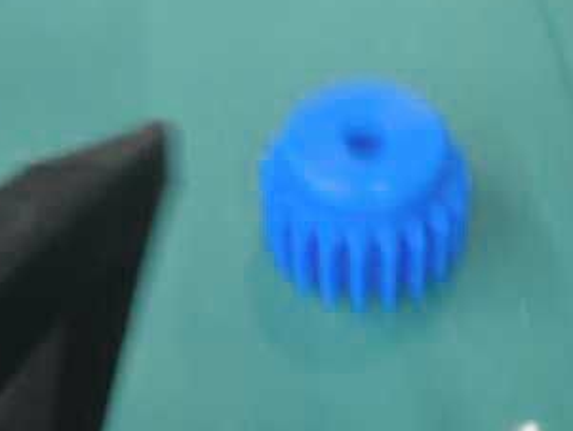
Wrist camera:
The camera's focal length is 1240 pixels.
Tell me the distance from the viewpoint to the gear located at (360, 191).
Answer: 35.6 centimeters
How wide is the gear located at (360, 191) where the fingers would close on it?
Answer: 6.2 centimeters
